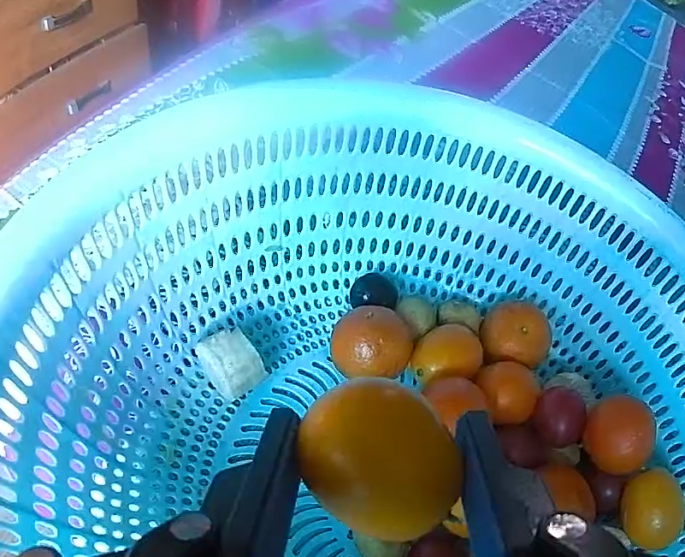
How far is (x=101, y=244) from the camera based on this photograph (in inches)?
6.93

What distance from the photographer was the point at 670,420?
233mm

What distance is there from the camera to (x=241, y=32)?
1.425 feet

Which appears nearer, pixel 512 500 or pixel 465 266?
pixel 512 500

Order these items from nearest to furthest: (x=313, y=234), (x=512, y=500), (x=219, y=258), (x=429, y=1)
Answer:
1. (x=512, y=500)
2. (x=219, y=258)
3. (x=313, y=234)
4. (x=429, y=1)

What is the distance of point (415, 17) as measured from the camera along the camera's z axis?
1.658 feet

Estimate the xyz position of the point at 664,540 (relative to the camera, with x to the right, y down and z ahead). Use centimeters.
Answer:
(15.0, 12.1, 19.1)

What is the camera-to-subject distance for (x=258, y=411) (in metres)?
0.240

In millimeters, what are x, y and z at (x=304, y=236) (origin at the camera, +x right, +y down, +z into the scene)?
(-19, -21, 260)

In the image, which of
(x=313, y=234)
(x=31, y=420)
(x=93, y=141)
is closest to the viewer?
(x=31, y=420)

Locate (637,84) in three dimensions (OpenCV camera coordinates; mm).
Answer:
(354, -242, 538)

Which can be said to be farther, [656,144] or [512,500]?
[656,144]

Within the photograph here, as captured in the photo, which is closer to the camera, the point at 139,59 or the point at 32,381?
the point at 32,381

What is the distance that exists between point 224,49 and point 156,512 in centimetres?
36.5

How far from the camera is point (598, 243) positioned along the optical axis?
262 mm

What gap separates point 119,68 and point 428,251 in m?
0.928

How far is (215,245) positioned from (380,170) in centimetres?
9.3

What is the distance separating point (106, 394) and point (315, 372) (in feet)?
0.340

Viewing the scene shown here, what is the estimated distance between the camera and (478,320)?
28.0 cm

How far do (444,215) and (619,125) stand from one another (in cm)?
31.0

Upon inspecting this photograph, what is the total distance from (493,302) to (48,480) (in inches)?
9.62

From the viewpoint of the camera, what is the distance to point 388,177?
0.883 ft

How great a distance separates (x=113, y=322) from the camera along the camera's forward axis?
192 mm
